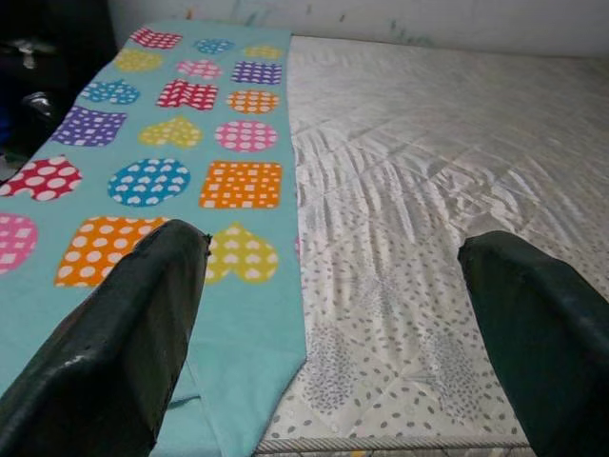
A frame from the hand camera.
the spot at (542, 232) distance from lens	26.4 inches
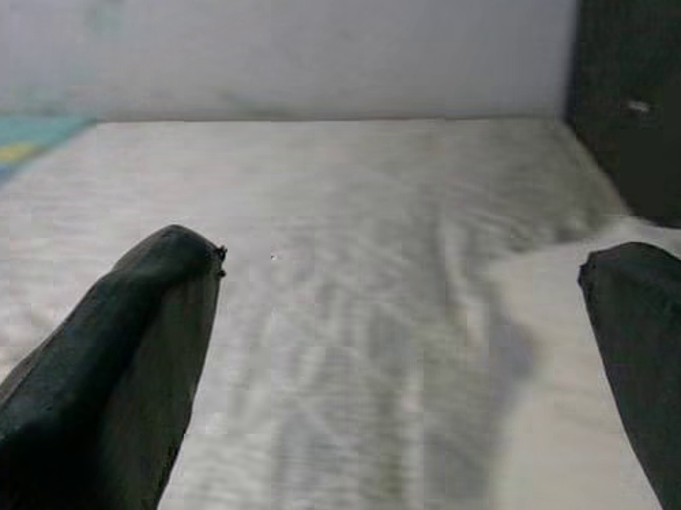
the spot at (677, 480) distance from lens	3.0 inches
